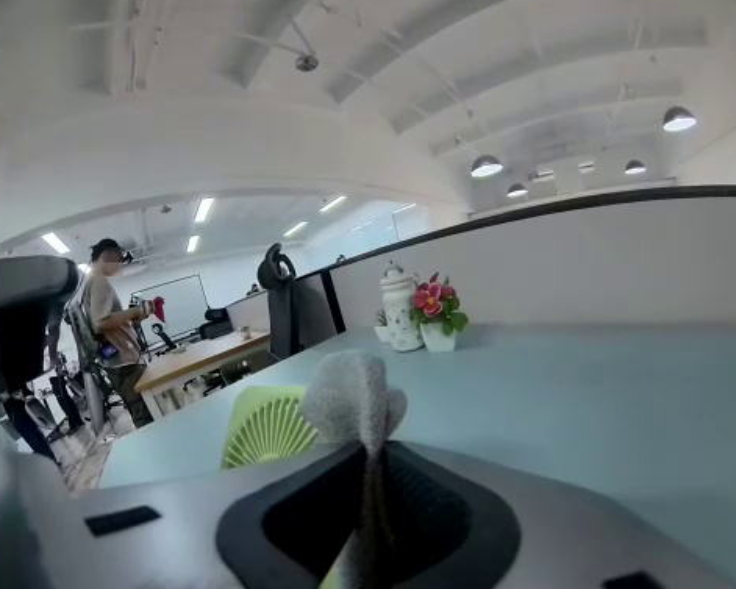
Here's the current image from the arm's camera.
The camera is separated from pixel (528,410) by 21.5 cm.
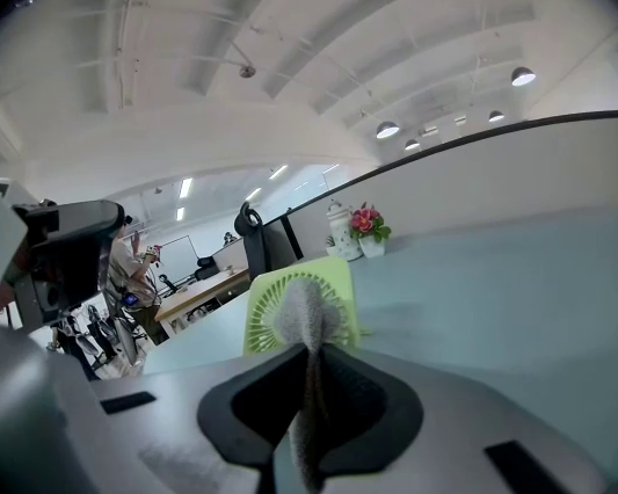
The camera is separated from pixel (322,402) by 8.5 cm.
